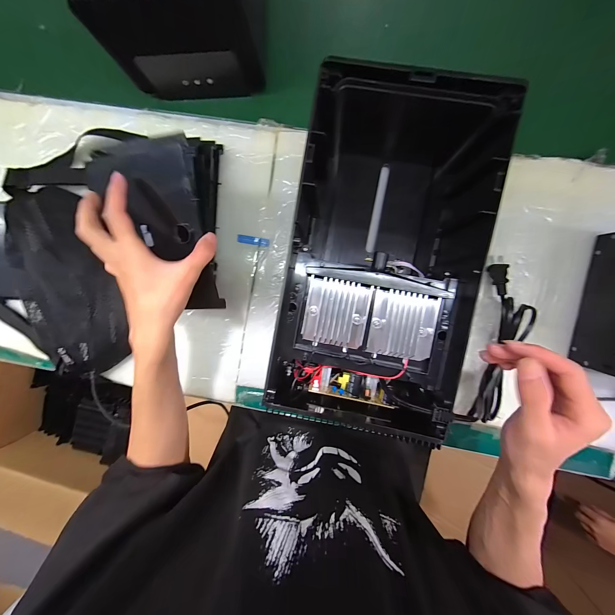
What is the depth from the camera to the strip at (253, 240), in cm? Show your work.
Opposite edges: (236, 238), (269, 243)
Actual size across the view ≈ 5.1 cm
Apparent size = sqrt((269 - 236)^2 + (243 - 238)^2) = 33 px
Focal length ≈ 260 px
Depth = focal length * actual size / apparent size = 260 * 5.1 / 33 = 40.2 cm
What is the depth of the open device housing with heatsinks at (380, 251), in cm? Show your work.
Opposite edges: (424, 69), (346, 426)
Actual size across the view ≈ 45.5 cm
Apparent size = sqrt((424 - 346)^2 + (426 - 69)^2) = 365 px
Depth = focal length * actual size / apparent size = 260 * 45.5 / 365 = 32.4 cm
